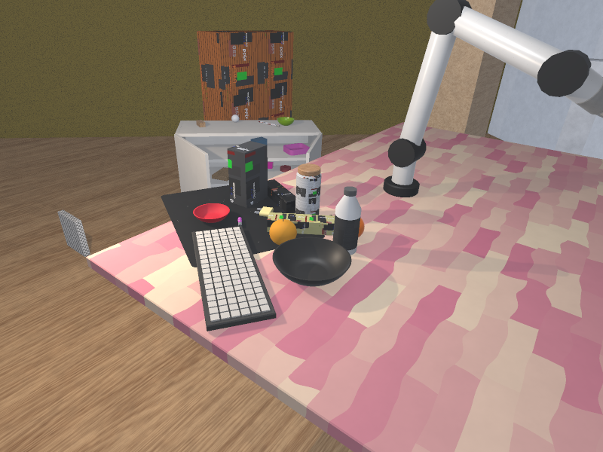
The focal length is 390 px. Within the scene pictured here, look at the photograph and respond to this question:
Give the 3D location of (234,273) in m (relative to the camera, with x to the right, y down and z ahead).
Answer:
(-0.144, 0.103, 0.836)

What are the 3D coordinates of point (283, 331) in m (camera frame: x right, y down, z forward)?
(-0.034, 0.194, 0.714)

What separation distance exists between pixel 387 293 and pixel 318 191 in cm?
36.5

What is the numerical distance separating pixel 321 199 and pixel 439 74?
1.615ft

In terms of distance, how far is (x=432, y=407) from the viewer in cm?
58.4

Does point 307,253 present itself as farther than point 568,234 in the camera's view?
No

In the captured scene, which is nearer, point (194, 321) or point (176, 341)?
point (194, 321)

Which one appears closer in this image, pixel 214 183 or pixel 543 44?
pixel 543 44

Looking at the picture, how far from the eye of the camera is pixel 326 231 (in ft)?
3.36

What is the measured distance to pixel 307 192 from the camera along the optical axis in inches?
41.38

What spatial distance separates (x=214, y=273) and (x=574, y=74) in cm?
85.6

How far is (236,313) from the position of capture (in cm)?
72.7

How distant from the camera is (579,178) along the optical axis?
1479mm

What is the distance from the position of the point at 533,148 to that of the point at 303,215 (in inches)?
54.30

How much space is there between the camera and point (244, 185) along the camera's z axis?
44.27 inches

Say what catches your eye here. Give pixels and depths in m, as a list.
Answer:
- jar (307, 189): 1.047 m
- keyboard (230, 279): 0.816 m
- bottle (347, 220): 0.900 m
- box (248, 173): 1.114 m

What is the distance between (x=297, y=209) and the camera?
43.01 inches

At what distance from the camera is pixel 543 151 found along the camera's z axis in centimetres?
178.8
